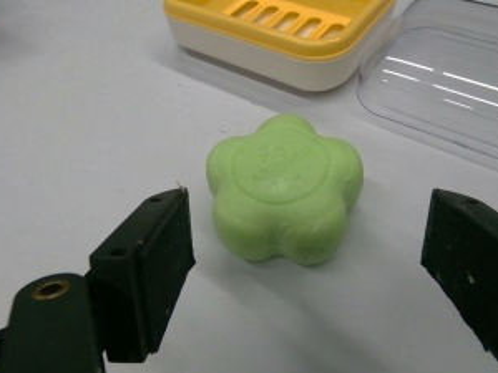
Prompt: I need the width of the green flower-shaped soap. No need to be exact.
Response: Around 2 inches

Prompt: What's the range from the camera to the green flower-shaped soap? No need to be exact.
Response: Around 5 inches

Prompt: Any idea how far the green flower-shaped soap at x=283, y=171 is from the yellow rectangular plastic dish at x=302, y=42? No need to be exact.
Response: Around 3 inches

